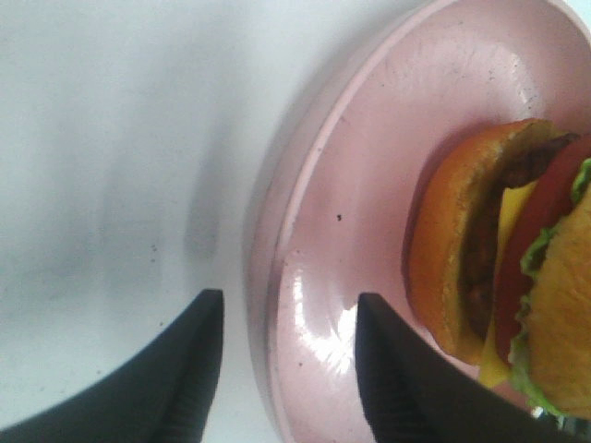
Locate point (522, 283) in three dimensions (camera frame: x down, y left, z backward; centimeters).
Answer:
(2.4, -6.9, -14.2)

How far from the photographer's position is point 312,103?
0.150 metres

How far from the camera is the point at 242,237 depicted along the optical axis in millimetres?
145

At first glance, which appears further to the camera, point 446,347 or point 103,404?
point 446,347

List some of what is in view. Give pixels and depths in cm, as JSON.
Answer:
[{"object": "burger", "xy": [517, 268], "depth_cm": 14.5}, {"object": "pink plate", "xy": [369, 157], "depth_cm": 16.0}]

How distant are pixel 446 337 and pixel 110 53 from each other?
0.139 m

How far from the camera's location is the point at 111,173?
0.118 metres

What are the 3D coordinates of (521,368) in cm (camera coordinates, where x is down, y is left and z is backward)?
(5.0, -6.9, -14.3)

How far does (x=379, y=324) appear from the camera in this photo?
0.103m

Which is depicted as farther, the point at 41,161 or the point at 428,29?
the point at 428,29

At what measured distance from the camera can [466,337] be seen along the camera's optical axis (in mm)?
160

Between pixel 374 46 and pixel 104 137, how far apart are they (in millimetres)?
90

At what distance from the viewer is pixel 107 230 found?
121mm

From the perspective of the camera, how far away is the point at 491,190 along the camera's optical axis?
0.547ft

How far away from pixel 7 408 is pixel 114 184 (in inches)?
2.41

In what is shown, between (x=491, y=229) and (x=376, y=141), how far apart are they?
5.0 cm

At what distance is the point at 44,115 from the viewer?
107 mm

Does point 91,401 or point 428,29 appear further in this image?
point 428,29
